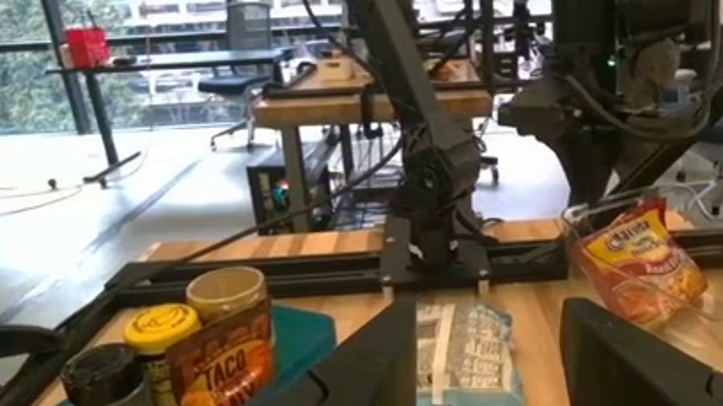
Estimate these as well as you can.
Along the tool axis, the ramen packet near x=644, y=273 sits beyond the tool tip by 37.6 cm.
The lateral offset of the ramen packet near x=644, y=273 from the gripper fingertips is 16.8 cm right.
